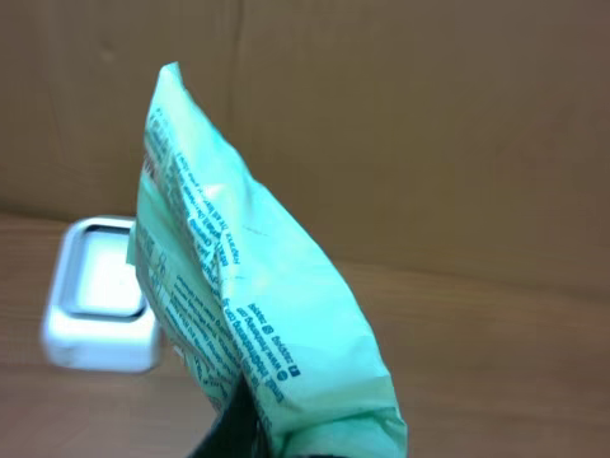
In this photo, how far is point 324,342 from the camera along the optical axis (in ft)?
0.249

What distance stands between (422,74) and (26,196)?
1.509ft

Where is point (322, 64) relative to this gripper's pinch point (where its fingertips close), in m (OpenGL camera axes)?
(0.018, 0.167, -0.237)

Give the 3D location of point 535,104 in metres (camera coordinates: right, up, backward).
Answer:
(0.197, 0.106, -0.357)

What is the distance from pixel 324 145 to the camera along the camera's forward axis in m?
0.401

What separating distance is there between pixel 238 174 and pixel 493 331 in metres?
0.476

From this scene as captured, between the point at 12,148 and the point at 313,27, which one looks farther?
the point at 12,148

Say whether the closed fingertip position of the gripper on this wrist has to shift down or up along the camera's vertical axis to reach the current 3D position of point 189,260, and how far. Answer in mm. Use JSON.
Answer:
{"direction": "up", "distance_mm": 27}

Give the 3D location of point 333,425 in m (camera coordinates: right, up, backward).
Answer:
(0.004, -0.031, -0.064)

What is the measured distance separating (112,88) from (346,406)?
0.367 meters

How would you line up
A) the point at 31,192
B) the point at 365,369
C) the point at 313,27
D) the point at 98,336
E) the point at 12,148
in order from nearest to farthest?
the point at 365,369 < the point at 313,27 < the point at 98,336 < the point at 12,148 < the point at 31,192

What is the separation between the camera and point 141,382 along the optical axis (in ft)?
1.275

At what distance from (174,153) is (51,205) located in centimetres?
48.0

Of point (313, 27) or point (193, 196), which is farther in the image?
point (313, 27)

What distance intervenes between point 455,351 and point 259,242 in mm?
439

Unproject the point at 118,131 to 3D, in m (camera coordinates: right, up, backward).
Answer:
(-0.182, 0.095, -0.395)

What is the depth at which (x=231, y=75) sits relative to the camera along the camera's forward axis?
13.47 inches

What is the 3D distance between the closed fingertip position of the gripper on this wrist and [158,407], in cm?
34.0

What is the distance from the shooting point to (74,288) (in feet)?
1.188

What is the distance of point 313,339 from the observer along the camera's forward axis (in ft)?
0.249

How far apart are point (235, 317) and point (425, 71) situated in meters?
0.315

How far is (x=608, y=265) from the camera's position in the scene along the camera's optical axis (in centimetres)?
52.8

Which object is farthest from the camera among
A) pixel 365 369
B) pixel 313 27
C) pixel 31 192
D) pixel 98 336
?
pixel 31 192

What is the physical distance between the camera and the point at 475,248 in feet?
1.688

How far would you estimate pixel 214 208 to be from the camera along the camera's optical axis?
3.40 inches

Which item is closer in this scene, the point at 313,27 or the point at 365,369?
the point at 365,369

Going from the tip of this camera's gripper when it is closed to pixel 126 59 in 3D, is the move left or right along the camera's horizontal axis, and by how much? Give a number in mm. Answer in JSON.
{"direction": "left", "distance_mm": 143}
